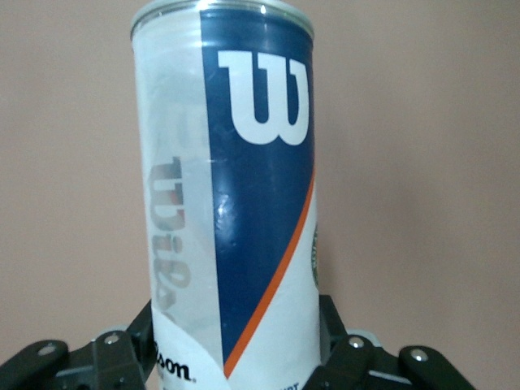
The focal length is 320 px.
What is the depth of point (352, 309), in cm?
31.0
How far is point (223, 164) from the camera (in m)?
0.10
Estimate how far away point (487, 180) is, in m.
0.34
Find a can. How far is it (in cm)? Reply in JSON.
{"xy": [224, 65], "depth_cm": 10.1}
